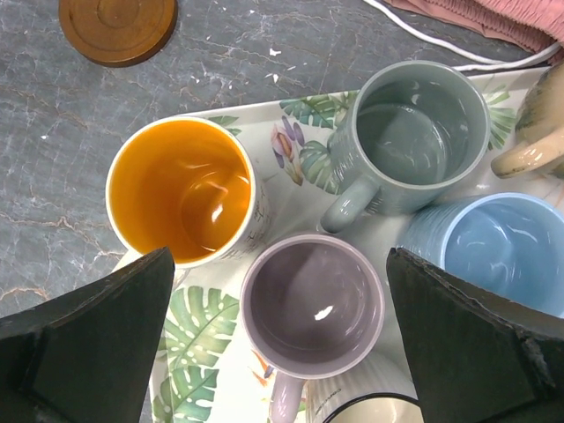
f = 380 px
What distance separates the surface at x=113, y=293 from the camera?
9.7cm
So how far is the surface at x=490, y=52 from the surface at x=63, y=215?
41.6cm
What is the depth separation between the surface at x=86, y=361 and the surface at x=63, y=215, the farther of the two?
25.9cm
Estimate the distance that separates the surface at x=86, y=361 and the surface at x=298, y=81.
31.2cm
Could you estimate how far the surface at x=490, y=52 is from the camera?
34.5cm
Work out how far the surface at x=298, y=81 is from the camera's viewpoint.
35.0cm
